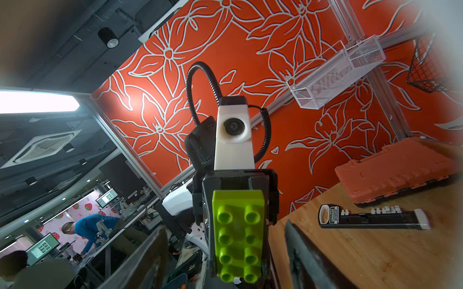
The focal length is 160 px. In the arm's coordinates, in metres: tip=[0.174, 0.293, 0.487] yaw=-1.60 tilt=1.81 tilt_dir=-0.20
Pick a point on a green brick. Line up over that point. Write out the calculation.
Green brick: pixel (238, 208)
Spot straight below the gripper: (227, 232)
Gap right in the image ≈ 0.013 m
Gap up in the image ≈ 0.001 m
Image right, in the arm's axes = (cos(yaw), sin(yaw)) = (cos(-1.60), sin(-1.60)) = (-0.029, -1.000)
Image up, in the arm's axes = (-sin(yaw), cos(yaw)) = (1.000, -0.029)
Move = gap right × image right + gap up × image up = 0.013 × (-0.029, -1.000) + 0.001 × (1.000, -0.029) = (0.001, -0.013) m
Target = tip + move = (0.174, 0.293) + (0.001, -0.013) = (0.175, 0.280) m
Distance to move = √(0.001² + (-0.013)²) = 0.013 m
Lined up before moving (within 0.02 m)? 0.013 < 0.02, so yes
